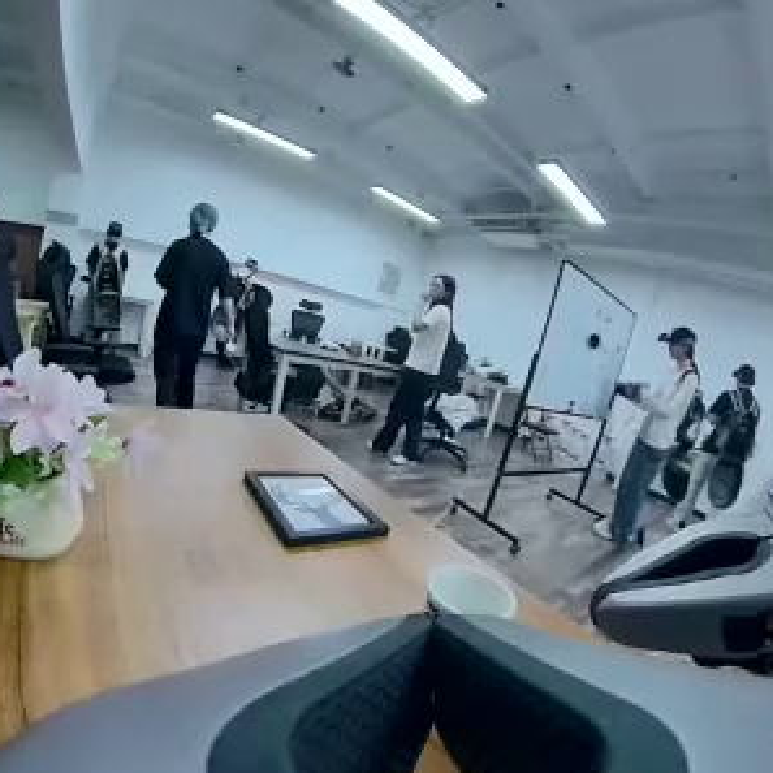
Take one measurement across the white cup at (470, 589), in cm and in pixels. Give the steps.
True size ≈ 7.8 cm
Opposite edges: (427, 587), (515, 593)
Size in the image = √((515 − 427)² + (593 − 587)²) = 88 px
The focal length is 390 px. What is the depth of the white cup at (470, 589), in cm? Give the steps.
Depth = focal length × true size / size in the image = 390 × 7.8 / 88 = 34.6 cm
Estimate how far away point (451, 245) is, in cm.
623.6
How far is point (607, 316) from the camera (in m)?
2.53
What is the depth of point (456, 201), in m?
5.72
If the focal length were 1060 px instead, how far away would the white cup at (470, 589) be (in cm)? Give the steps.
Depth = focal length × true size / size in the image = 1060 × 7.8 / 88 = 94.0 cm
